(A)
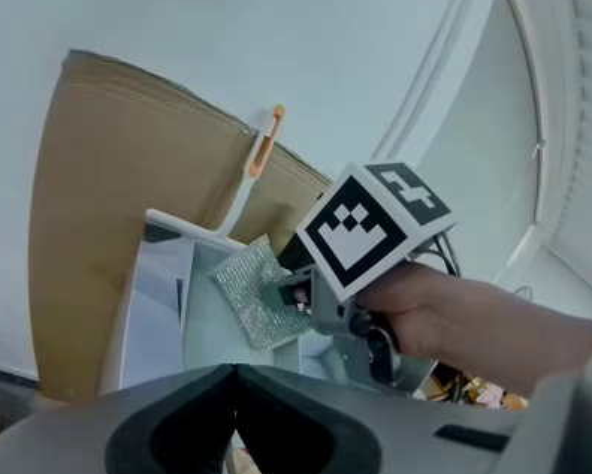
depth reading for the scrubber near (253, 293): 27.5 cm
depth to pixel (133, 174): 28.3 cm
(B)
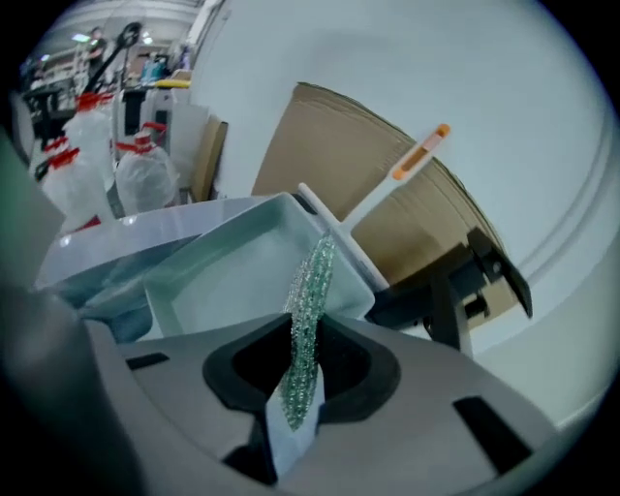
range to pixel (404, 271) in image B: 22.3 cm
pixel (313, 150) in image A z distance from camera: 44.1 cm
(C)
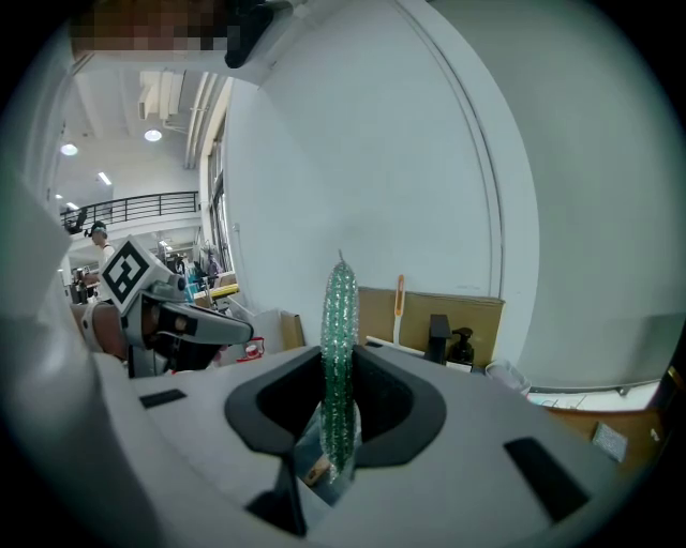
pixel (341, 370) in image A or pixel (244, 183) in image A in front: pixel (244, 183) in image A
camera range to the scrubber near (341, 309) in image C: 9.9 cm
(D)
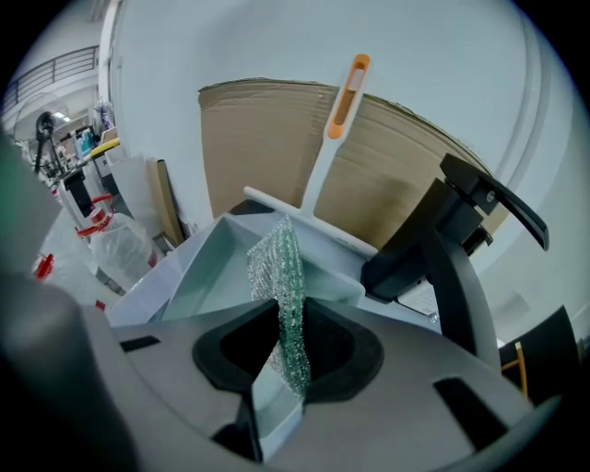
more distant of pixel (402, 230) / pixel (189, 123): pixel (189, 123)
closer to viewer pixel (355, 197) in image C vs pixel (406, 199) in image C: pixel (406, 199) in image C
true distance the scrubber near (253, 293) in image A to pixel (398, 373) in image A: 18.1 cm
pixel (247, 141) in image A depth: 34.9 cm
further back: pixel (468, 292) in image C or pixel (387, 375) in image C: pixel (468, 292) in image C
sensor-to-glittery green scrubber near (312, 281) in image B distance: 9.7 cm
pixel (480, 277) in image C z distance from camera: 35.9 cm
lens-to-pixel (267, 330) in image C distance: 106.1 cm
